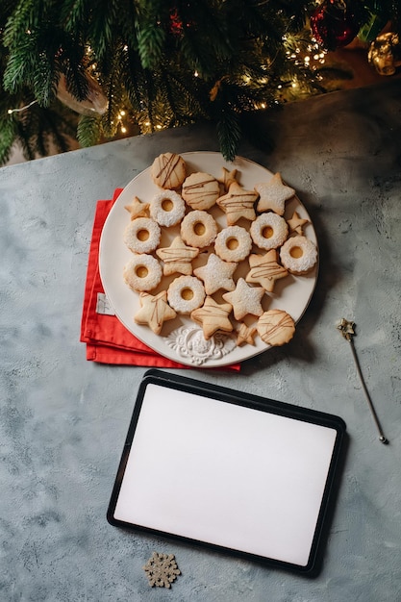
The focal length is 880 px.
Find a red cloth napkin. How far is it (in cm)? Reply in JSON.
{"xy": [109, 327], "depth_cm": 107.2}
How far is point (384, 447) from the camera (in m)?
1.06
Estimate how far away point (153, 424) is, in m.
1.06
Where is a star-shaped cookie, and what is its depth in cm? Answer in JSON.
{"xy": [213, 317], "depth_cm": 102.4}
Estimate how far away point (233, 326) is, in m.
1.04
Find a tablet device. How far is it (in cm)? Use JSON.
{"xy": [226, 470], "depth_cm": 105.2}
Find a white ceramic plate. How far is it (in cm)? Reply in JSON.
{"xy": [182, 327], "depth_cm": 104.6}
